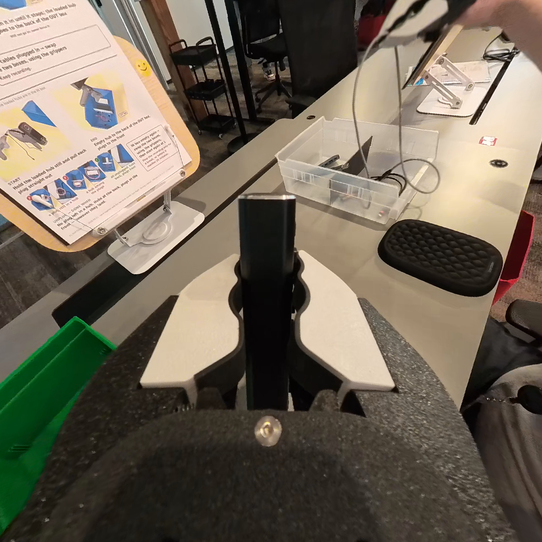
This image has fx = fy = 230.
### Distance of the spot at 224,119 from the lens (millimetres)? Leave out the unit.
2531

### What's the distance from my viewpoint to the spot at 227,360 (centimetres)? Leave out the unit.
6.8

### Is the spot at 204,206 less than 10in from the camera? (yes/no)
No

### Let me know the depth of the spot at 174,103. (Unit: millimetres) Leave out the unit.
3487

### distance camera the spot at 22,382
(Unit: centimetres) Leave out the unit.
31.7

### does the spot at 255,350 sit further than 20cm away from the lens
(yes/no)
No

